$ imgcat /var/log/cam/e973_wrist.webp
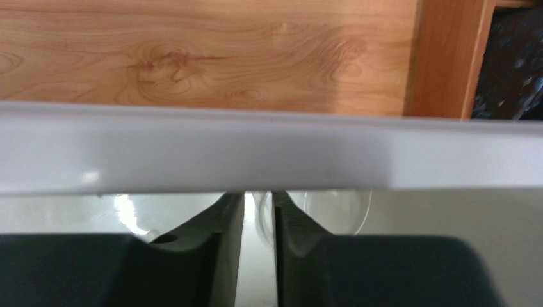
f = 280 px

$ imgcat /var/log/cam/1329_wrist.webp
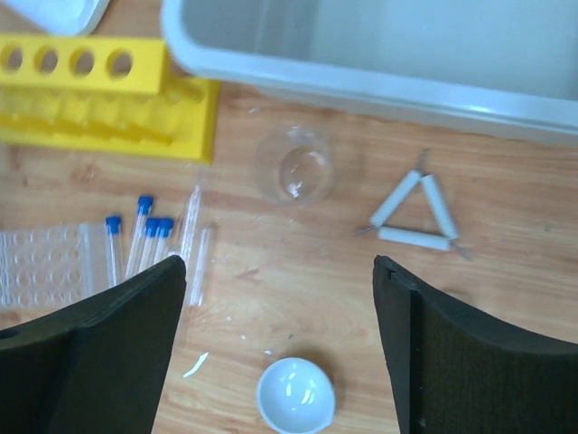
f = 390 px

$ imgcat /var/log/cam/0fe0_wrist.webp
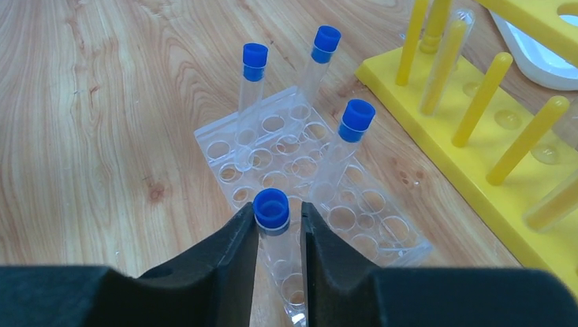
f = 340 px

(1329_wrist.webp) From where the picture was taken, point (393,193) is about 31.9 cm away.
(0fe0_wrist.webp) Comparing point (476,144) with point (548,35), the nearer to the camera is point (548,35).
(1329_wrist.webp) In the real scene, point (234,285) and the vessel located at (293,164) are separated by 12.1 cm, point to point.
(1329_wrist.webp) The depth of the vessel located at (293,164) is 34.4 cm.
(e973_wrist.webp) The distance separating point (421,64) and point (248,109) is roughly 13.1 cm.
